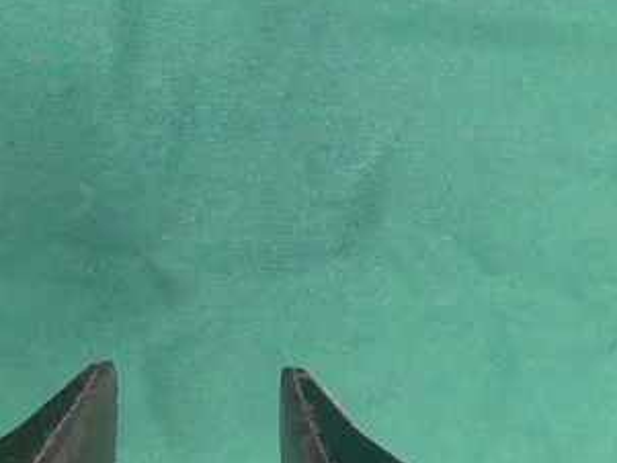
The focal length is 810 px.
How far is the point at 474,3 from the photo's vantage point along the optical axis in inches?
7.09

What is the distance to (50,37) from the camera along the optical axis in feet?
0.513

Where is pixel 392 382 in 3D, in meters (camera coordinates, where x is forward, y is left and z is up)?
(0.215, -0.022, -0.040)

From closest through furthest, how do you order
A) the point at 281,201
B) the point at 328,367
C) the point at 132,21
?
1. the point at 132,21
2. the point at 281,201
3. the point at 328,367

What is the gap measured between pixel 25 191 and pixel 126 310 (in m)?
0.037

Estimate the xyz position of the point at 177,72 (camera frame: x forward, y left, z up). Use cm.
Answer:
(16.7, 2.7, 3.3)

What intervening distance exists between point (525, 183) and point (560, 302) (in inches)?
1.51

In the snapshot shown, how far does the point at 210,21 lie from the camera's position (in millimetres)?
165

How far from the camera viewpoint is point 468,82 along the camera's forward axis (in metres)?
0.187

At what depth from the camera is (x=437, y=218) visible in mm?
199

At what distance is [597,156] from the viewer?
205mm

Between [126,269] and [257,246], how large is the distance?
0.101ft

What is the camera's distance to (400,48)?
0.179 metres

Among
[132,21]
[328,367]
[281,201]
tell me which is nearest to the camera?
[132,21]

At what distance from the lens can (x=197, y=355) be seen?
19.5 centimetres

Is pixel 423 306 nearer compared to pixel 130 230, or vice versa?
pixel 130 230

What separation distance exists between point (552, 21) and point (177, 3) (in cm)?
8.4

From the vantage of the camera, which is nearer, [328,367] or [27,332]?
[27,332]

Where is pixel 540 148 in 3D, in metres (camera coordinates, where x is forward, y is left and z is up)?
(0.200, -0.055, 0.020)

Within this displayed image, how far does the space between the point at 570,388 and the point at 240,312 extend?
0.338 ft

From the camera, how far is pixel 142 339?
0.189 metres

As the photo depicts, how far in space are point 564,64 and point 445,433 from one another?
0.339ft

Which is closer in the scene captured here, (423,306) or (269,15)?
(269,15)
